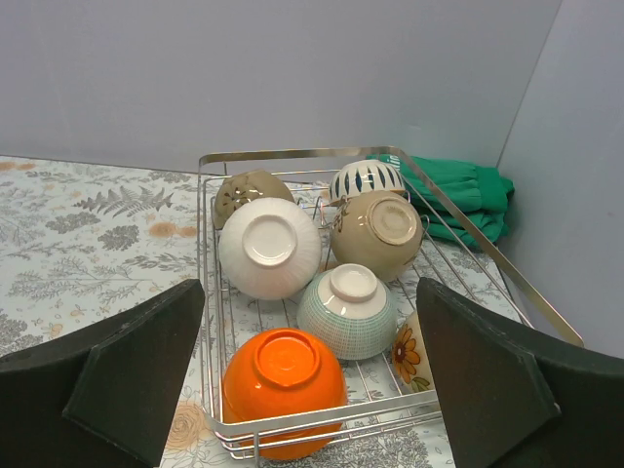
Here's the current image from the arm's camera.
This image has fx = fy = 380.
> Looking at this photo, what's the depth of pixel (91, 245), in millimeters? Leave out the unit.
538
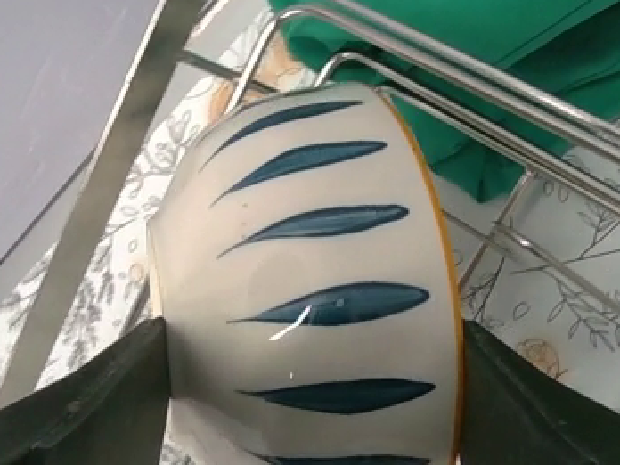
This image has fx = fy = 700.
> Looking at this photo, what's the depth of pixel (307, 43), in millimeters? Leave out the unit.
218
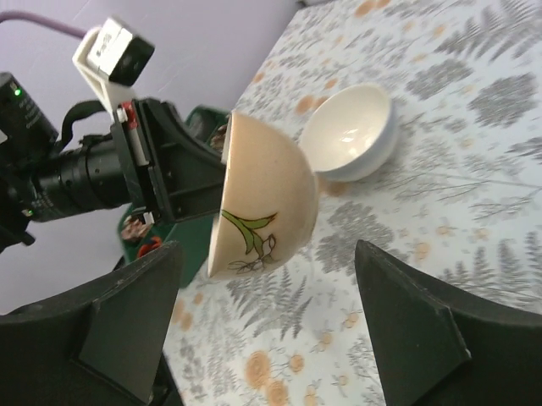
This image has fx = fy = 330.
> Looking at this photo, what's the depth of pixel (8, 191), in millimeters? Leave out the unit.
266
